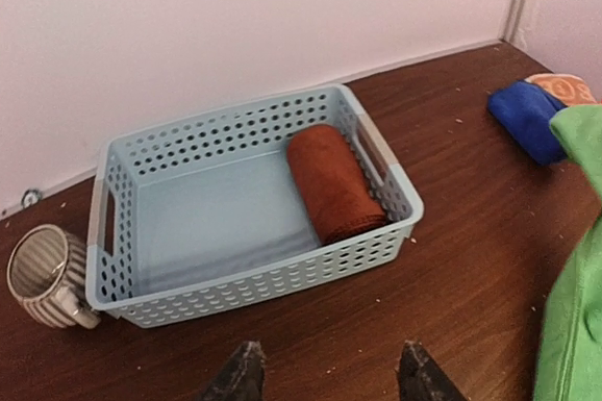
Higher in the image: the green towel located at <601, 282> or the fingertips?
the green towel located at <601, 282>
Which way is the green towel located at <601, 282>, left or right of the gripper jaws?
right
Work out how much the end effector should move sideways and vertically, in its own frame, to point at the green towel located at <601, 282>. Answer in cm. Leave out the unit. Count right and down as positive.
(24.0, 9.4)
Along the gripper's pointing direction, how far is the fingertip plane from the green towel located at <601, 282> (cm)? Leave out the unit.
11.5
